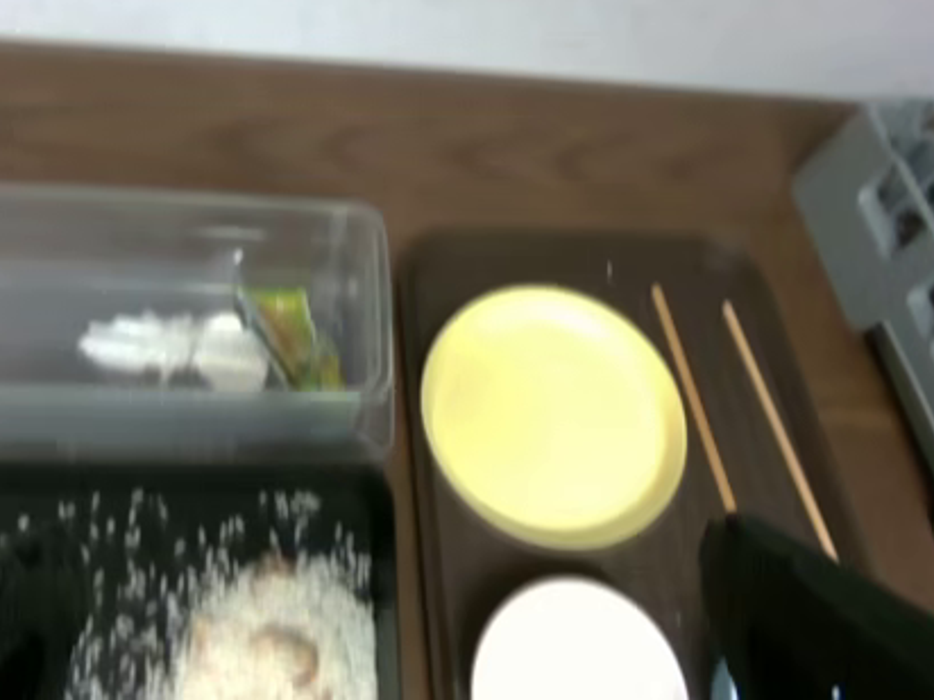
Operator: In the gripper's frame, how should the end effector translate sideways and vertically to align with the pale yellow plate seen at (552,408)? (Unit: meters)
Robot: 0.115 right, 0.229 down
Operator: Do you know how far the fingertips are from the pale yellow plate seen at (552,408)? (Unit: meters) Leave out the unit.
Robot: 0.441
